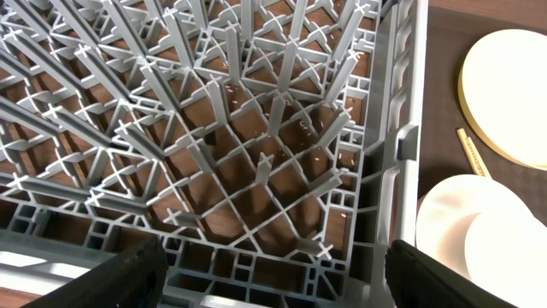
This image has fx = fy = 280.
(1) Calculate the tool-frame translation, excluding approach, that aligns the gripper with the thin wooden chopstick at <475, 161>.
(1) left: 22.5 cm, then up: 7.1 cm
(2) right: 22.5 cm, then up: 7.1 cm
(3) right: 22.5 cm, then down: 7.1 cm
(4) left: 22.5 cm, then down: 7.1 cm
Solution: (3)
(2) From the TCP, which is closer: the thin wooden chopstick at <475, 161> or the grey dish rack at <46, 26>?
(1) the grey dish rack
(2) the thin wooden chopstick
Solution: (2)
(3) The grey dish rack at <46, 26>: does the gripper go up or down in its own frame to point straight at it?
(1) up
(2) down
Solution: (1)
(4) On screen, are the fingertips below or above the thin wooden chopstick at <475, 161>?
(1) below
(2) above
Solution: (1)
